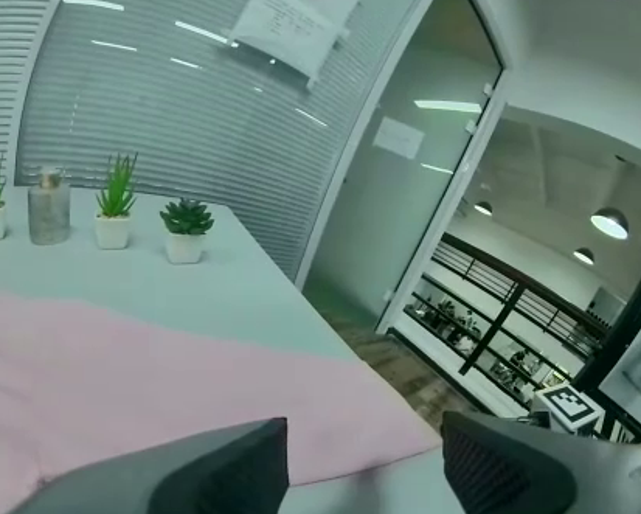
Give me the range from the camera to the point at (477, 112). Answer in feet. Round it. Digits only.
5
Compute the depth difference, the point at (396, 264) minus the point at (264, 117). Answer in feet. Round it. Digits only.
3
I want to know how far the point at (385, 112) is from the camera. Answer in feet. Round it. Digits only.
5
Please tell me whether the point at (342, 466) or the point at (286, 109) is farther from the camera.
point at (286, 109)
